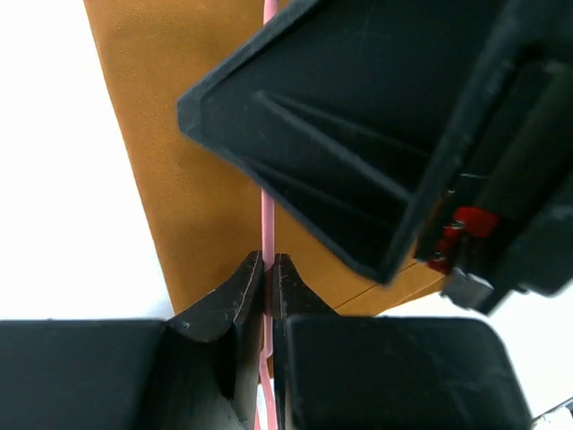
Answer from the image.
In terms of distance from the camera, does the spot at (x=188, y=162) exceed the point at (x=230, y=127)? Format: JSON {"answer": true}
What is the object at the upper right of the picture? A black, angular, tool-like part
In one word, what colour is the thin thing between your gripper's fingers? Pink
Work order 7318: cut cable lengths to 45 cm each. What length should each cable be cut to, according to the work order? Each cable should be cut to 45 cm.
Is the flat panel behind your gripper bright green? No, it's brownish orange.
